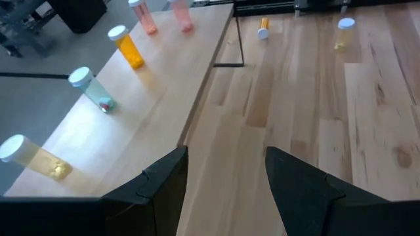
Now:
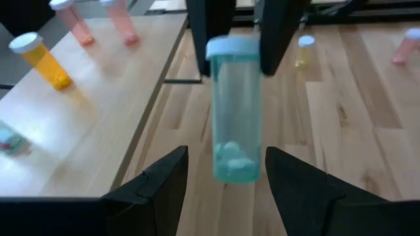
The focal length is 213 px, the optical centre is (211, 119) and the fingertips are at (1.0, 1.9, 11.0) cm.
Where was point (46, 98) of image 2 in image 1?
[128, 74]
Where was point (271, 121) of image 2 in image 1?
[307, 99]
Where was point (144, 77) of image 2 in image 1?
[199, 57]
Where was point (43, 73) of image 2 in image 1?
[126, 56]
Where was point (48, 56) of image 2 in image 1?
[131, 42]
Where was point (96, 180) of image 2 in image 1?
[166, 137]
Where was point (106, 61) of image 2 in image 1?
[168, 46]
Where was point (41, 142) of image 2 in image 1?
[127, 106]
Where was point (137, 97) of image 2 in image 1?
[195, 73]
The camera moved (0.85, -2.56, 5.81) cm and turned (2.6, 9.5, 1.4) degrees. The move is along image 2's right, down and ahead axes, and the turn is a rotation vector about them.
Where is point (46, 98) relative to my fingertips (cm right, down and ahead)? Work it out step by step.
Same point in image 1: (128, 74)
Lens distortion: small
Corrected for the turn = (128, 74) rotated by (-2.6, -9.5, -1.4) degrees = (84, 83)
Disparity in x = 84 - 46 = 38 px
Pixels from centre = 84 - 211 = -127 px
Depth = (focal length * move right - pixels from centre * move ahead) / disparity = (213 * 0.85 - (-127) * 5.81) / 38 = (181.05 - (-737.87)) / 38 = 918.92 / 38 = 24.2 cm
Right of the camera ≈ -18.9 cm
Down from the camera ≈ -2.5 cm
From the fingertips = (right, down, depth) - fingertips = (-18.9, -2.5, 24.2) - (1.0, 1.9, 11.0) = (-19.9, -4.4, 13.2) cm
Between the fingers? no
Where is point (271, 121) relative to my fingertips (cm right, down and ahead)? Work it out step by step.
Same point in image 1: (307, 99)
Lens distortion: small
Corrected for the turn = (307, 99) rotated by (-2.6, -9.5, -1.4) degrees = (267, 108)
Disparity in y = 108 - 121 = -13 px
Pixels from centre = 108 - 119 = -11 px
Depth = (focal length * move down - pixels from centre * move ahead) / disparity = (213 * (-2.56) - (-11) * 5.81) / (-13) = (-545.28 - (-63.91)) / (-13) = -481.37 / (-13) = 37.0 cm
Right of the camera = (x - centre x) * depth / focal length = (271 - 211) * 37.0 / 213 = 10.4 cm
Down from the camera = (y - centre y) * depth / focal length = (121 - 119) * 37.0 / 213 = 0.3 cm
From the fingertips = (right, down, depth) - fingertips = (10.4, 0.3, 37.0) - (1.0, 1.9, 11.0) = (9.4, -1.6, 26.0) cm
Between the fingers? no
